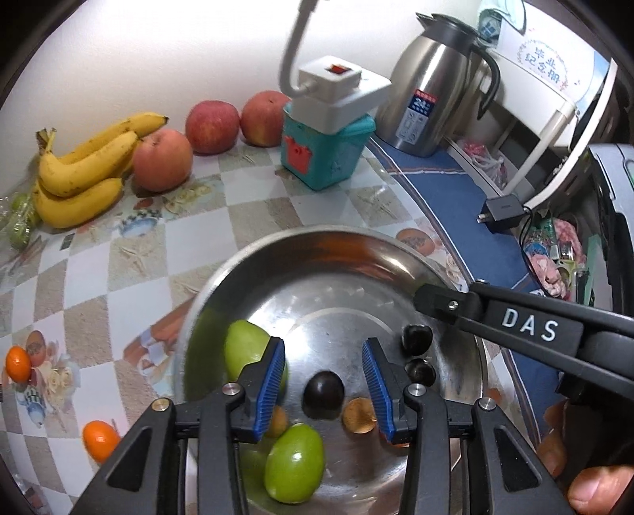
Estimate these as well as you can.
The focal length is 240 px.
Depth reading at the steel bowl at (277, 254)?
18.4 cm

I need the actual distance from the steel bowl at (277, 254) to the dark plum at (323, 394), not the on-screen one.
10.7 cm

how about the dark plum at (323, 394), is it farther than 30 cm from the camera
no

